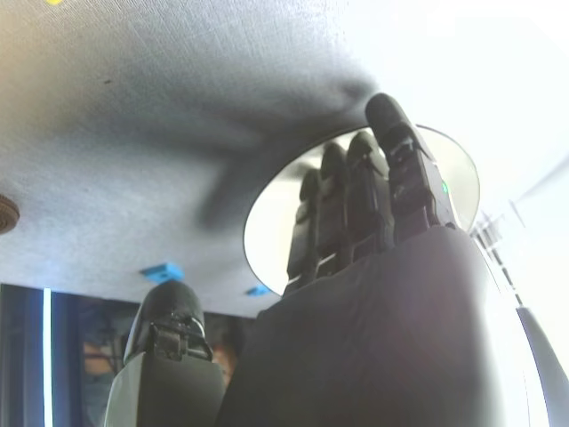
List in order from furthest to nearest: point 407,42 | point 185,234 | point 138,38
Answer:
point 185,234 → point 407,42 → point 138,38

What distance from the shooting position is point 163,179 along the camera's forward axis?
0.584ft

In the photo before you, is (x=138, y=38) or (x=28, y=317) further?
(x=28, y=317)

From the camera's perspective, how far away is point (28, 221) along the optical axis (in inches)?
7.11

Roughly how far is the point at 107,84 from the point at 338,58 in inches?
4.11

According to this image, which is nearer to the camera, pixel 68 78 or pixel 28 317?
pixel 68 78

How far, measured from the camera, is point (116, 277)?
0.916 ft

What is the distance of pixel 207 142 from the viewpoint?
0.534ft

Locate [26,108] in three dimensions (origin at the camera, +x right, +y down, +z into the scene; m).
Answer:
(-0.116, -0.050, 0.119)

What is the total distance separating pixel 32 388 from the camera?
40.3cm

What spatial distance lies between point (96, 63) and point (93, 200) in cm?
9.6

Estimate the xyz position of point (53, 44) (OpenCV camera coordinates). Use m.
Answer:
(-0.089, -0.065, 0.101)

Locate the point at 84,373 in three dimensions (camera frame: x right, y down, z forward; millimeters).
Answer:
(-380, 252, 497)

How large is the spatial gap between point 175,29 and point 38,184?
0.12 meters

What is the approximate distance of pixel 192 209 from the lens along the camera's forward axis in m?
0.21

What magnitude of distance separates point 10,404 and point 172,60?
0.52 metres

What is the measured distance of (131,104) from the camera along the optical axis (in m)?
0.13

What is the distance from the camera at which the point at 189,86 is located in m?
0.13

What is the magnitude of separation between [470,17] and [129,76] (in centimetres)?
16.7

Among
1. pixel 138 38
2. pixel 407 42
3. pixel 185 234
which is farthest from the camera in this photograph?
pixel 185 234

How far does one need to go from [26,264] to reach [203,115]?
0.20m

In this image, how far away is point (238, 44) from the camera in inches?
4.84
